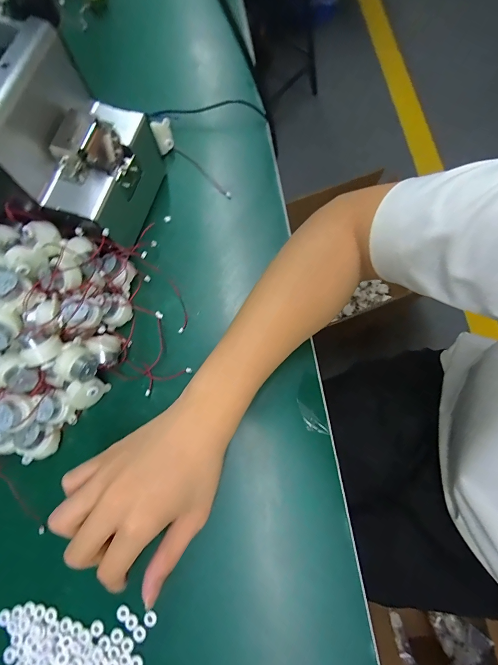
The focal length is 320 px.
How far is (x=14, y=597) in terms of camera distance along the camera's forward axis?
0.284 meters

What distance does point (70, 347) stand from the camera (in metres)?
0.290

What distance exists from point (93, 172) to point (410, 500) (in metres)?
0.506

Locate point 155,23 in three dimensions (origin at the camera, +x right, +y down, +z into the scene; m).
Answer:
(-0.162, -0.536, 0.558)

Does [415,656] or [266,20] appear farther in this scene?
[266,20]

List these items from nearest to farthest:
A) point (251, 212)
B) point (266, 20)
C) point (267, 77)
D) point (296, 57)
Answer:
point (251, 212)
point (266, 20)
point (296, 57)
point (267, 77)

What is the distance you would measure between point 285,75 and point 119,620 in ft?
5.817

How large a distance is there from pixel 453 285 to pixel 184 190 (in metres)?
0.310

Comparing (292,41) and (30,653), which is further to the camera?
(292,41)

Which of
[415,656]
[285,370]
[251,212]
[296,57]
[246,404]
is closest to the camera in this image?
[246,404]

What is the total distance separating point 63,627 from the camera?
27.5cm

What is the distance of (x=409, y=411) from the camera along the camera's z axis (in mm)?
403

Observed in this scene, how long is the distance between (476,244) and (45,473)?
1.365ft

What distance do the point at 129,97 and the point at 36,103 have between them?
0.461 metres

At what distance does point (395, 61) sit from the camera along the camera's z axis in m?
1.369

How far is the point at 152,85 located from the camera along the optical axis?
64.1 centimetres

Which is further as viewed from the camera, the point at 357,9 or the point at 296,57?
the point at 357,9

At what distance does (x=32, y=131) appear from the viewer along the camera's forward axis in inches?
10.93

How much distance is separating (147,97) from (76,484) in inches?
28.69

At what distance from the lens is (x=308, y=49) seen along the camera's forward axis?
124.0 cm

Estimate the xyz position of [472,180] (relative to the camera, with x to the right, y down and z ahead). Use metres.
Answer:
(0.161, -0.109, 0.232)

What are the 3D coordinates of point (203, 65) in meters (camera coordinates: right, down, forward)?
(-0.087, -0.516, 0.621)

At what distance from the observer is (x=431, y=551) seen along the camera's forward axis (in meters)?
0.398
